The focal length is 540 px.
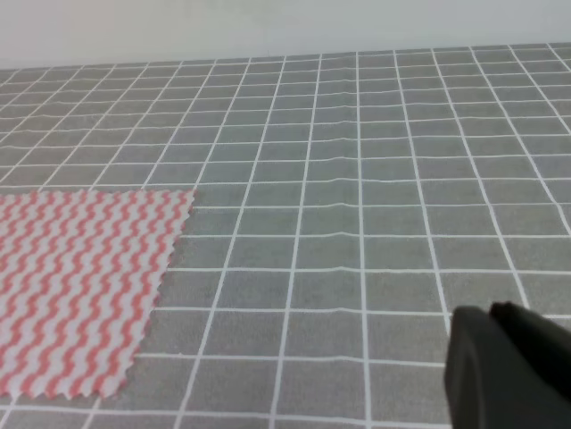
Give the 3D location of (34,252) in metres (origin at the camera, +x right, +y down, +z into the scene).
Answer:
(-0.179, 0.016, 0.406)

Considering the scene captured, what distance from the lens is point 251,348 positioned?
0.312 m

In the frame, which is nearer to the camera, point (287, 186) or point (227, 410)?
point (227, 410)

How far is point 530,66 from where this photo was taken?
617 mm

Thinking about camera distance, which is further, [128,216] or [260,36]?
[260,36]

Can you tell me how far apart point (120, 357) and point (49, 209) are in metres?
0.194

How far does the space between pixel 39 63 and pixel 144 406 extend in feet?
2.109

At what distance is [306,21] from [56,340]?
522 mm

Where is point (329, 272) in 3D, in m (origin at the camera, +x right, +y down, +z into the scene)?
(0.036, 0.028, 0.361)

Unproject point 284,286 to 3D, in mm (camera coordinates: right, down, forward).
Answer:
(5, 37, 353)

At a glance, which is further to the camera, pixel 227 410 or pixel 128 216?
pixel 128 216

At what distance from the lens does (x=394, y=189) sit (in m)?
0.438

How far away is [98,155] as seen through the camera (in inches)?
20.84

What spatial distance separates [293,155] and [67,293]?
0.234 metres

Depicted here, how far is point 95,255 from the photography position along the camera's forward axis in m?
0.397

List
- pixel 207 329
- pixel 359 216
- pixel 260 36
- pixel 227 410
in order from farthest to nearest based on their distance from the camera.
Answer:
pixel 260 36, pixel 359 216, pixel 207 329, pixel 227 410

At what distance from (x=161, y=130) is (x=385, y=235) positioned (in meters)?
0.287

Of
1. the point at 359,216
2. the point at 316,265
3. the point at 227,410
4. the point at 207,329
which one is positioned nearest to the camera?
the point at 227,410

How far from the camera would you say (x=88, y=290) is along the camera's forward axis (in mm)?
366

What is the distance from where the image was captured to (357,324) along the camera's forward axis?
32.0 cm

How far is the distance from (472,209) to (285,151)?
0.180 meters

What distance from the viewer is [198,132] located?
55.5 cm

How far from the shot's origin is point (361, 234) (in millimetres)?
392
